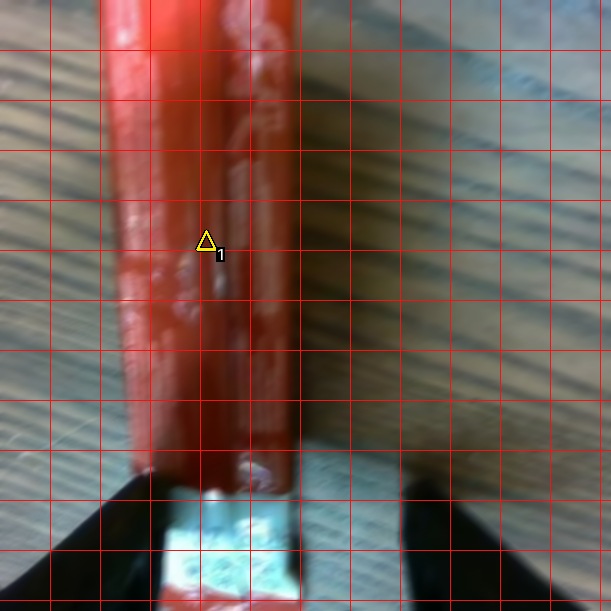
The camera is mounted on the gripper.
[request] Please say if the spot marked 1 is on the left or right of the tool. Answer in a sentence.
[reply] In this image, the spot marked 1 sits on the gripper's left.
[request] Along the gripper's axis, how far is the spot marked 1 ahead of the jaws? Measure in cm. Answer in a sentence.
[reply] Moving straight along its axis, the tool tip reaches the level of the spot marked 1 after 1.1 centimetres.
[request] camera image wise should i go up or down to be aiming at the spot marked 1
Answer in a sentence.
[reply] To be aimed dead at the spot marked 1, I should move in my camera view up.
